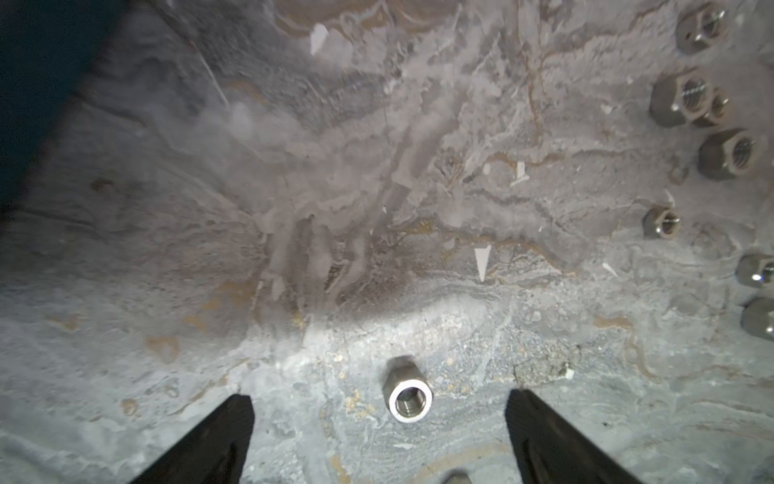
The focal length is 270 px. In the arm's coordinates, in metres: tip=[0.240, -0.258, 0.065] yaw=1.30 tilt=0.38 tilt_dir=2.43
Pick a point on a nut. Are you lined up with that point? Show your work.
Nut: pixel (681, 91)
Spot straight below the gripper: (364, 335)
Offset right in the image ~ 0.174 m
Offset up in the image ~ 0.123 m
Image right, in the arm's axes = (cos(yaw), sin(yaw)) = (cos(1.30), sin(1.30)) = (0.267, 0.964)
Image up, in the arm's axes = (-sin(yaw), cos(yaw)) = (-0.964, 0.267)
Move = offset right * image right + offset up * image up = 0.174 * (0.267, 0.964) + 0.123 * (-0.964, 0.267) = (-0.072, 0.201) m
Target = tip + move = (0.240, -0.258) + (-0.072, 0.201) = (0.168, -0.057) m
Length of the move = sqrt((-0.072)**2 + 0.201**2) = 0.214 m
Lined up (within 0.02 m)? 0.214 >= 0.02, so no
